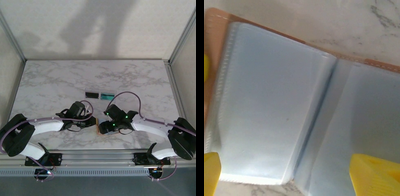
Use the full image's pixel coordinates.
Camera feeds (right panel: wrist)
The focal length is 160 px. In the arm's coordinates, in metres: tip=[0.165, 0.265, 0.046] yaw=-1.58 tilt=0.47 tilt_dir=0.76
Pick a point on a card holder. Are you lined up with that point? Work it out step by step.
Card holder: at (276, 106)
Where the gripper would land: (292, 151)
Offset right in the picture ~ -0.006 m
Offset up in the picture ~ 0.032 m
Picture right, in the arm's axes = (cos(yaw), sin(yaw)) = (cos(-1.58), sin(-1.58)) = (-0.009, -1.000)
Picture up, in the arm's axes = (-sin(yaw), cos(yaw)) = (1.000, -0.009)
Move = offset right * picture right + offset up * picture up = -0.006 * (-0.009, -1.000) + 0.032 * (1.000, -0.009) = (0.032, 0.006) m
Goal = tip + move = (0.165, 0.265) + (0.032, 0.006) = (0.197, 0.271) m
Distance to move = sqrt(0.032**2 + 0.006**2) = 0.033 m
Lined up (within 0.02 m)? 0.033 >= 0.02, so no
